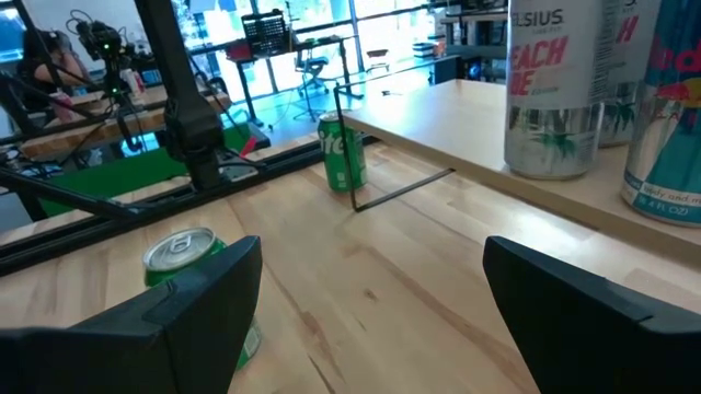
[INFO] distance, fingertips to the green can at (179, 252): 0.214 m
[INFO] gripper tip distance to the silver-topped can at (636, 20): 0.211 m
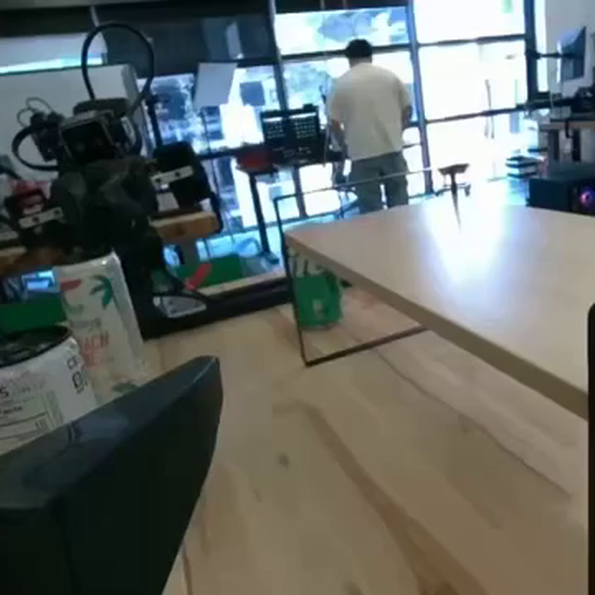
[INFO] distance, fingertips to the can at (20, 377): 0.239 m
